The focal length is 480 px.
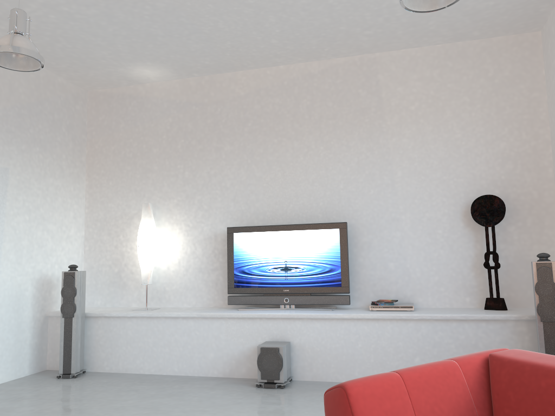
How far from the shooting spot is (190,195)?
232 inches

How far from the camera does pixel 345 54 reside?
5486 mm

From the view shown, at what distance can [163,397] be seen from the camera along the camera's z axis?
4.20m

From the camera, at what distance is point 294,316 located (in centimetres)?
474

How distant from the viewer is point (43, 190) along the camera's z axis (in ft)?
18.3

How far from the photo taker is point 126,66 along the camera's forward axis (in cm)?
568

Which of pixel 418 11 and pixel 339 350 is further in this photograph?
pixel 339 350

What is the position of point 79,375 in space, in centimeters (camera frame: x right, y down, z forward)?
(-212, 179, 514)

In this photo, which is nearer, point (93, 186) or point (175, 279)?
point (175, 279)

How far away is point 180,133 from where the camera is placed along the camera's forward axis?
6022 mm

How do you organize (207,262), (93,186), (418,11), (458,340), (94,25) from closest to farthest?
(418,11) < (458,340) < (94,25) < (207,262) < (93,186)

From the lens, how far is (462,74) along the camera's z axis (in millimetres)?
5196

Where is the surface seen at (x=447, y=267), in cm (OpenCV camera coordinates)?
(178, 62, 502)

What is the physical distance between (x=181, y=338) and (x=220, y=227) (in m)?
1.36

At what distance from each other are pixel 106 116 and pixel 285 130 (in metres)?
2.47

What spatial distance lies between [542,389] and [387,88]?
4.13 metres

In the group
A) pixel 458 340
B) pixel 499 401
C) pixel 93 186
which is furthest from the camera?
pixel 93 186

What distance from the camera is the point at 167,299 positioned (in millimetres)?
5828

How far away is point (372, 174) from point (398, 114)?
73 centimetres

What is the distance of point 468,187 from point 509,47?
61.1 inches

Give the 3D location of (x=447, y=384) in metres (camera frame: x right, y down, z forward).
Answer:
(0.70, 0.72, 1.97)

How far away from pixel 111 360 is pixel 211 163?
2.51 m

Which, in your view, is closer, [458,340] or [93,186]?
[458,340]
